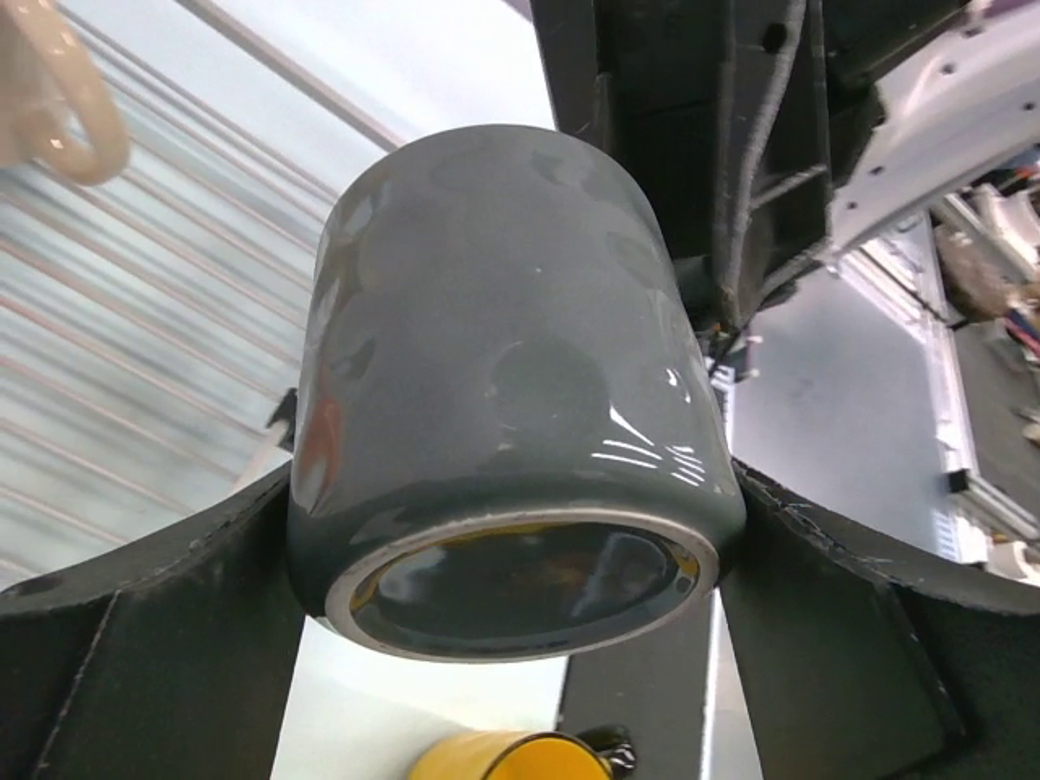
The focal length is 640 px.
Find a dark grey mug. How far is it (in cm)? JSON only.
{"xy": [514, 486], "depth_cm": 8.7}
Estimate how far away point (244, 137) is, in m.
0.424
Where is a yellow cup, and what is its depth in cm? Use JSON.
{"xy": [478, 754], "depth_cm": 29.5}
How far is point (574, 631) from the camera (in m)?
0.131
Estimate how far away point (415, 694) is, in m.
0.351
